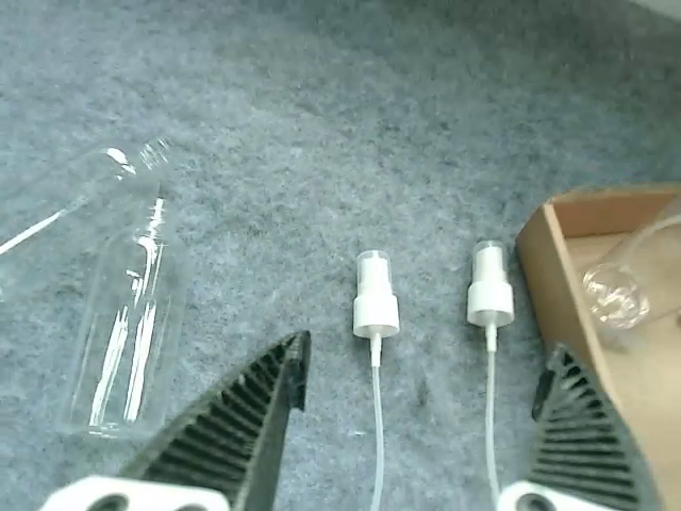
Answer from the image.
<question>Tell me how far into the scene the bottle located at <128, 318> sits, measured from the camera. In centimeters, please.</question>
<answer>~23.8 centimetres.</answer>
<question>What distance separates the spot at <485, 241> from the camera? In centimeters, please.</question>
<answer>~26.3 centimetres.</answer>
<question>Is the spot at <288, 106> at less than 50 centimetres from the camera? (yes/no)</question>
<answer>Yes.</answer>
